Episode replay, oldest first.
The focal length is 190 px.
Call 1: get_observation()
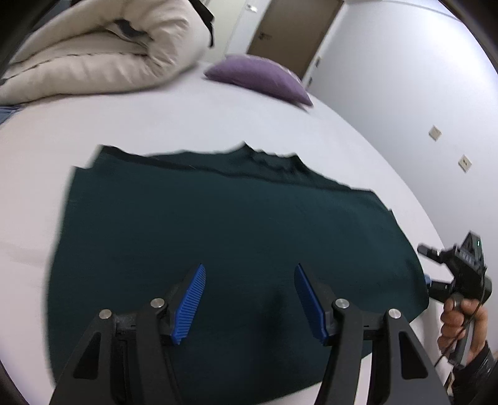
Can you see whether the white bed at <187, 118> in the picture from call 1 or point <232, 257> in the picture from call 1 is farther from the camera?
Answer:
the white bed at <187, 118> in the picture from call 1
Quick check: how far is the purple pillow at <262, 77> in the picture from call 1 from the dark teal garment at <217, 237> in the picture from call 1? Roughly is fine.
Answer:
about 676 mm
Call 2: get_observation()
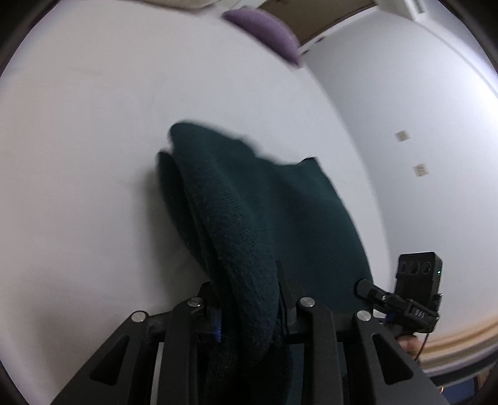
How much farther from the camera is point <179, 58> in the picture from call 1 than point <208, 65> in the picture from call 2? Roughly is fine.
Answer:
61 mm
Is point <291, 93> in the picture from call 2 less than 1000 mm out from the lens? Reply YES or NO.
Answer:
YES
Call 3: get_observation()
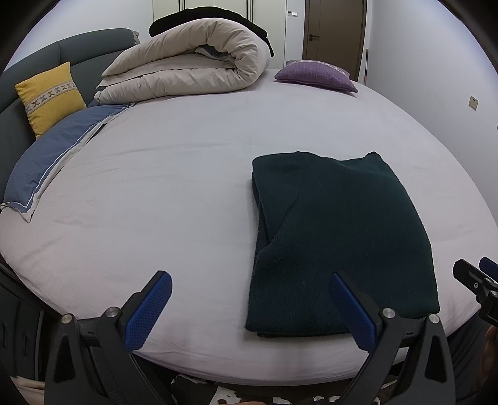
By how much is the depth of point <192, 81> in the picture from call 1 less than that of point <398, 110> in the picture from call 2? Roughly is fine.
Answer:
612 mm
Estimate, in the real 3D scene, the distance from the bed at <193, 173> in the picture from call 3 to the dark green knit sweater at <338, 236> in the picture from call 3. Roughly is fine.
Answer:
about 254 mm
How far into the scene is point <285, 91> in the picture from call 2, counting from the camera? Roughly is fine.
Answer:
about 461 mm
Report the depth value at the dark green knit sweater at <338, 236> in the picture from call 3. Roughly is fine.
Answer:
about 175 mm
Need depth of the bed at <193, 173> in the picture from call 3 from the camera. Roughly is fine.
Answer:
about 318 mm
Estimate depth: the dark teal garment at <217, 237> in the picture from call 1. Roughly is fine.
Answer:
about 166 mm
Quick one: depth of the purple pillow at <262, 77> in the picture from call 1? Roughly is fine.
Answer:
about 576 mm
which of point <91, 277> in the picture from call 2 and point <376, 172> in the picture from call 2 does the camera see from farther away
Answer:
point <376, 172> in the picture from call 2
